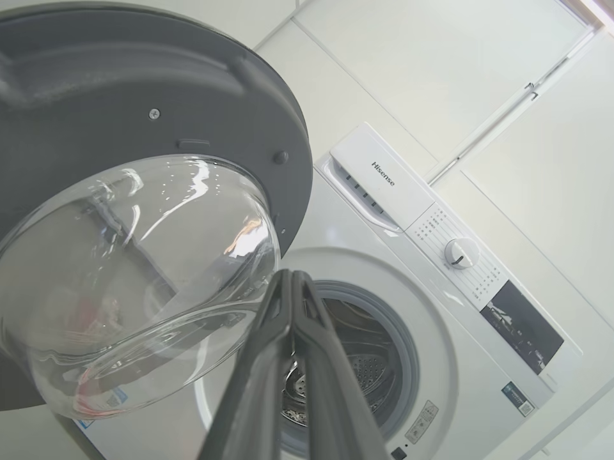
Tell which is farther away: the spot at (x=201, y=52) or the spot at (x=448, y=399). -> the spot at (x=448, y=399)
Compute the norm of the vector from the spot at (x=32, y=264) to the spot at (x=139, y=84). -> ~12.2 centimetres
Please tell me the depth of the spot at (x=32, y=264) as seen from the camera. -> ~16.9 centimetres
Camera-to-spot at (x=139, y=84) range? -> ~16.3 centimetres
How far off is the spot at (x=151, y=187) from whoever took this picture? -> ~19.2 centimetres
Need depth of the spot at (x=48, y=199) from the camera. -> ~16.0 centimetres
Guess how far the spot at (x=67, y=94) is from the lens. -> ~14.4 centimetres
